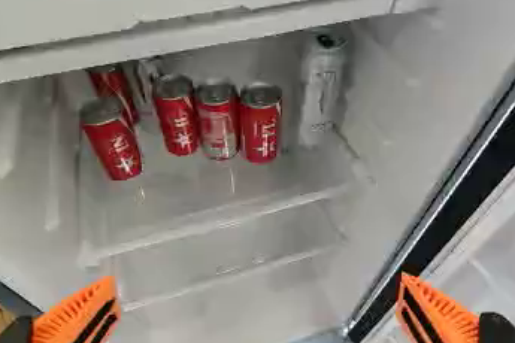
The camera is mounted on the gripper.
Ignore everything else; how wide is the end red can seen at (172, 88) in m? Format: JSON Answer: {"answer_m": 0.048}
Find the true width of the pale can seen at (215, 96). Give it in m. Format: JSON Answer: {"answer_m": 0.051}
The end red can seen at (172, 88) and the silver can seen at (324, 57): distance in m? Format: JSON Answer: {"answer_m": 0.196}
Checking: how far is the pale can seen at (215, 96) from my camera right now in m? Format: JSON Answer: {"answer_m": 0.455}
What is the real-world size of the pale can seen at (215, 96) at its longest in m? Format: JSON Answer: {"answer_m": 0.105}
